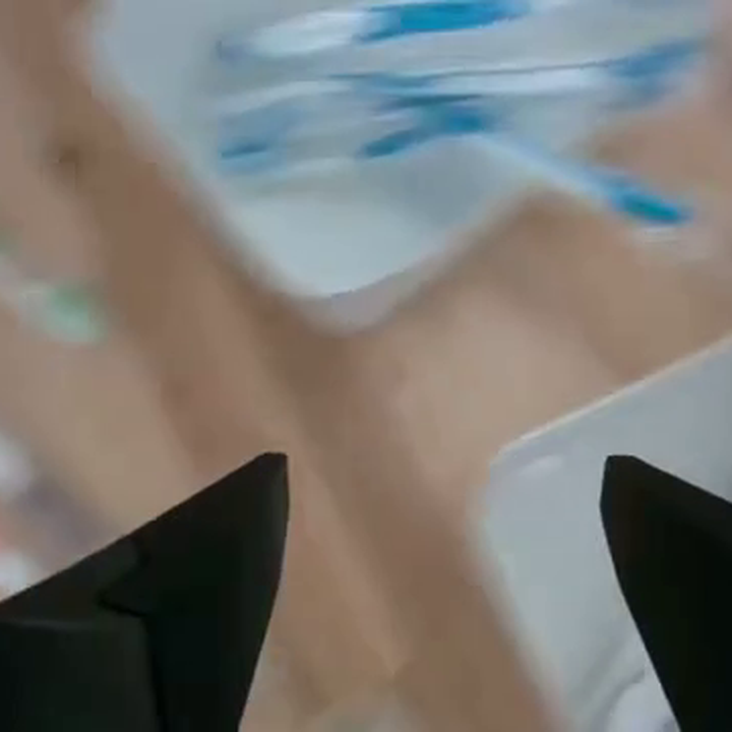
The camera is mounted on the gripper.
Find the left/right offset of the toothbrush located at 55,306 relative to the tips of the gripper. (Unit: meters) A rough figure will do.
Left 0.15 m.
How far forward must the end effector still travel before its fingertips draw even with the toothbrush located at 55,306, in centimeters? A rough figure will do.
18 cm.
